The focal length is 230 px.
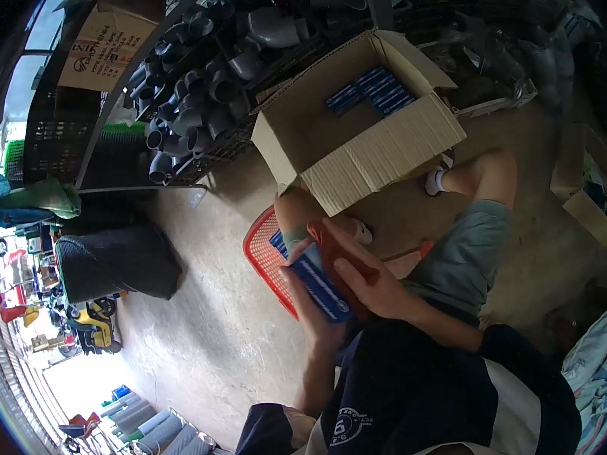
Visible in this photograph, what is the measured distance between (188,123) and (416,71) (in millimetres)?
794

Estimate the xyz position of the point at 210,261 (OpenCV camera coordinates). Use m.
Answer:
(-0.580, 0.210, 1.352)

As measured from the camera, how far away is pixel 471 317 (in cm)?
36.1

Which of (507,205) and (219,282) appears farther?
(219,282)

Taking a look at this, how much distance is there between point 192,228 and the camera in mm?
1401

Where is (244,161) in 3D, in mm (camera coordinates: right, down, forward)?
(-311, -345, 1155)

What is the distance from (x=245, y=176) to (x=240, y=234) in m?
0.309

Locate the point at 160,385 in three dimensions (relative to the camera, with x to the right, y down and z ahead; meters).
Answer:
(-1.783, 1.906, 1.955)

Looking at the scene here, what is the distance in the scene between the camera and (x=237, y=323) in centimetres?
130.7

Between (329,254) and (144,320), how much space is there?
2.564 metres

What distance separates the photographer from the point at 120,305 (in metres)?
2.118

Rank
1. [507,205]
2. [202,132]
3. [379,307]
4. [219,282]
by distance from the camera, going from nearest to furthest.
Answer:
[379,307]
[507,205]
[202,132]
[219,282]

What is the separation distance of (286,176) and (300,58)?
0.493m

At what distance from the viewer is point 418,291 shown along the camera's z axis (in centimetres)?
41.4

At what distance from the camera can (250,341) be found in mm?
1284

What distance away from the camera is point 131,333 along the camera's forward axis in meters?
2.058

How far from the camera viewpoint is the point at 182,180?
1.081 metres

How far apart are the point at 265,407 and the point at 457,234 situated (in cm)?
50.2

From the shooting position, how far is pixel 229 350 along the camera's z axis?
1.417 metres

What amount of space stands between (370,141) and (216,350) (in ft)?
5.614

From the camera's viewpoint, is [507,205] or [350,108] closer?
[507,205]

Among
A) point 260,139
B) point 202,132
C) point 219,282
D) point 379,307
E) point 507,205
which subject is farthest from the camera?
point 219,282
